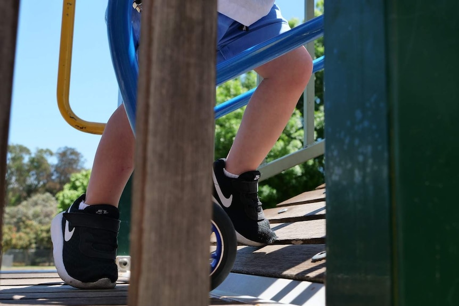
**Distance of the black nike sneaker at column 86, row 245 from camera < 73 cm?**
Nope

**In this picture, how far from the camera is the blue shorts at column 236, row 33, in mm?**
1123 mm

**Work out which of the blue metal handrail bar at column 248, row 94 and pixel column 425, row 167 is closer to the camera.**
Pixel column 425, row 167

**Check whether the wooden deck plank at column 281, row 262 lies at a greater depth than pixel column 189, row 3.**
Yep

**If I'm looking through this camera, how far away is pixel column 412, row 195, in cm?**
71.4 cm

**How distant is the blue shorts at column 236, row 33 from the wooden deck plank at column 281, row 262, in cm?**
32.8 cm

